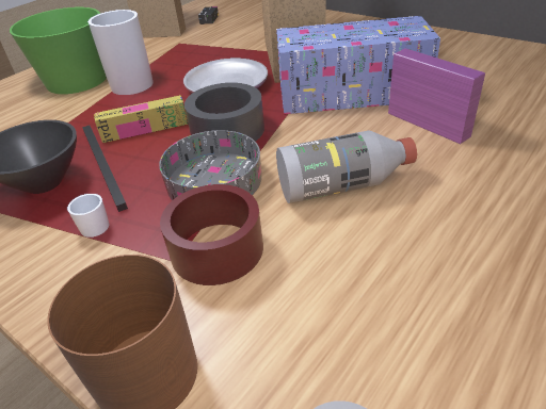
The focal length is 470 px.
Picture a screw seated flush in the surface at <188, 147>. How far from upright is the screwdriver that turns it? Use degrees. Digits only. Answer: 88
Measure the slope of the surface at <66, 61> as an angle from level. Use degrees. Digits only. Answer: 80
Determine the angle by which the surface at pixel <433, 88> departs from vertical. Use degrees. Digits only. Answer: 0
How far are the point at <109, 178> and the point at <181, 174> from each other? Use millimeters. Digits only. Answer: 88
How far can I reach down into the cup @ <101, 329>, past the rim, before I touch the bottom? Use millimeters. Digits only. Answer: 92
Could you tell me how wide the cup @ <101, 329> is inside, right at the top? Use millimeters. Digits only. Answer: 83
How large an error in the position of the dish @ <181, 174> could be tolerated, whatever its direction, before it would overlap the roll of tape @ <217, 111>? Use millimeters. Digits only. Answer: 6
